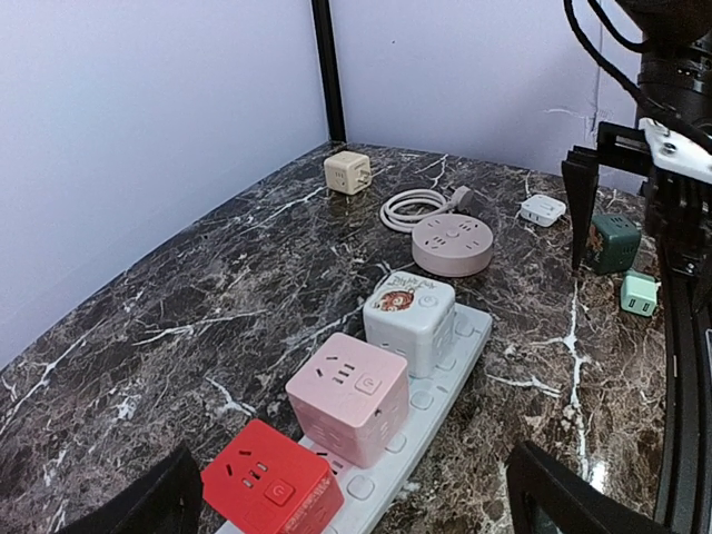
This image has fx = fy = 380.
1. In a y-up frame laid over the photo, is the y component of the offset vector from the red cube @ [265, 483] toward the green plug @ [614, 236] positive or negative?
Positive
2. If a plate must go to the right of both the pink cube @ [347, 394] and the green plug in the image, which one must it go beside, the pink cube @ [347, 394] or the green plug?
The green plug
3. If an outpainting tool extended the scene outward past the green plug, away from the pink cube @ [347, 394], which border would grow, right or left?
Right
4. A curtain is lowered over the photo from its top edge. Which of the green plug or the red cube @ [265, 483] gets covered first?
The green plug
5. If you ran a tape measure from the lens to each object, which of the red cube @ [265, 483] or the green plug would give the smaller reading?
The red cube
